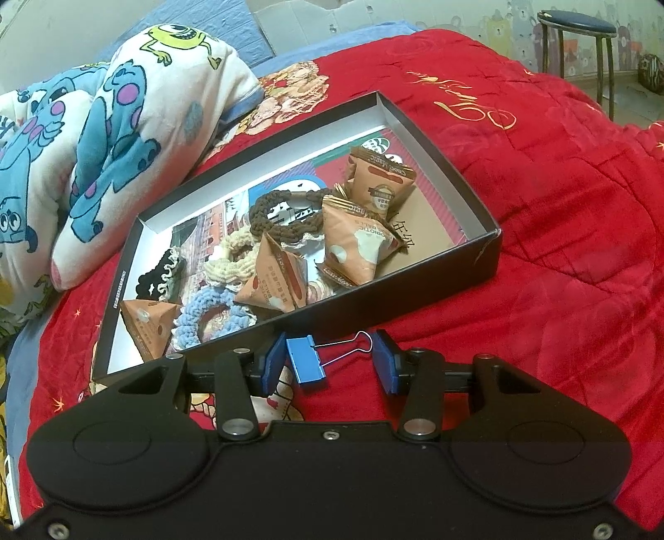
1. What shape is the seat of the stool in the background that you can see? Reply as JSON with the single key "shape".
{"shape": "round"}
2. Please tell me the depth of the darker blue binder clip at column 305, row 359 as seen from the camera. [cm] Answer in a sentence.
From the viewpoint of this photo, the darker blue binder clip at column 305, row 359 is 15 centimeters away.
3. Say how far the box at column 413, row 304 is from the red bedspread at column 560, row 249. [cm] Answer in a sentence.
The estimated distance from the red bedspread at column 560, row 249 to the box at column 413, row 304 is 10 centimeters.
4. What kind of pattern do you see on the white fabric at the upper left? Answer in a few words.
Blue and green cartoon monsters
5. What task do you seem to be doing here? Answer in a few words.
Handling a blue binder clip beside a box
